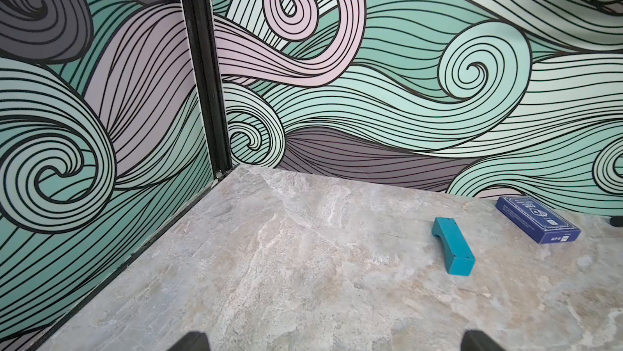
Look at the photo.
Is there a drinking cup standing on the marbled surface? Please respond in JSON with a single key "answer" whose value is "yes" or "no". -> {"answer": "no"}
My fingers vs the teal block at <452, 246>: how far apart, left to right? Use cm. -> right 13.9
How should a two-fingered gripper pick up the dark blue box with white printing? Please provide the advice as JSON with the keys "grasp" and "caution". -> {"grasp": "Approach from above and close the fingers on two opposite sides of the box.", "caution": "Apply gentle pressure so that the box is not crushed."}
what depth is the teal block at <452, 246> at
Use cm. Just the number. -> 30.6
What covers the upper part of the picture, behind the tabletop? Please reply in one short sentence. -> It is a panel decorated with swirling, wave-like patterns outlined in black.
